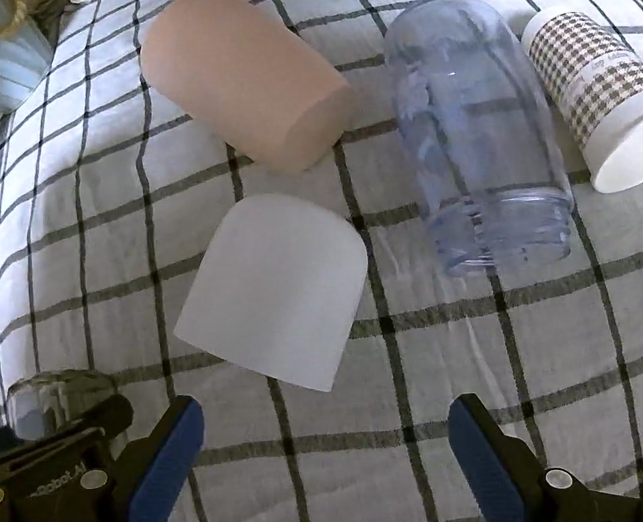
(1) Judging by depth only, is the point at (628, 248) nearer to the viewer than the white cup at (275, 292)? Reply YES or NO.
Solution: NO
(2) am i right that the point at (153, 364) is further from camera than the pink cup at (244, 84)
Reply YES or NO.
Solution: YES
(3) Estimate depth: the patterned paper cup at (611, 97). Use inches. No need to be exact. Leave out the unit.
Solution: 5
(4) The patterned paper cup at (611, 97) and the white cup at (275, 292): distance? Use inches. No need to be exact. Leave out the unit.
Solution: 6
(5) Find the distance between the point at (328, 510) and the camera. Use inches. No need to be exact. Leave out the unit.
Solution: 6
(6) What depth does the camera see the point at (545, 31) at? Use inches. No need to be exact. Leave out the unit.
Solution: 6
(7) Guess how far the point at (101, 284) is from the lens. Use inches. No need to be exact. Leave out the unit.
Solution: 8
